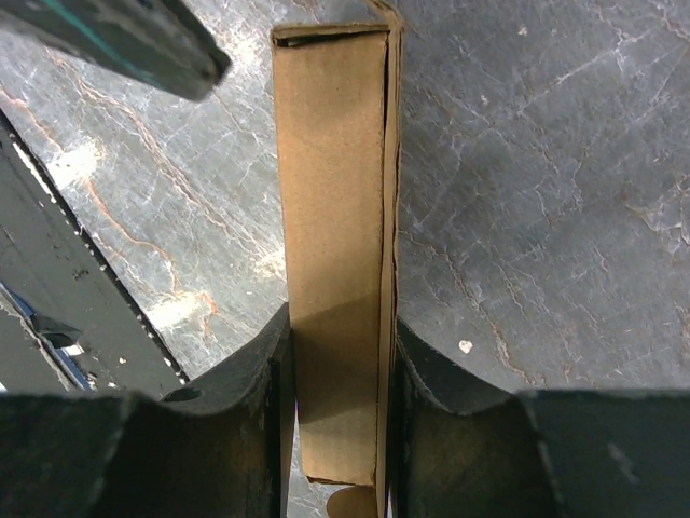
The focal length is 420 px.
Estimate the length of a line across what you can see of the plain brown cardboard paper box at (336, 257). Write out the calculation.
Real span ~ 2.7 cm
Opposite edges: (286, 257), (395, 257)
Span in the image = 395 - 286 = 109 px
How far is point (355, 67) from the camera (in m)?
0.086
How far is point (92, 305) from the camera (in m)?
0.230
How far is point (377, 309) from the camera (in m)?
0.107
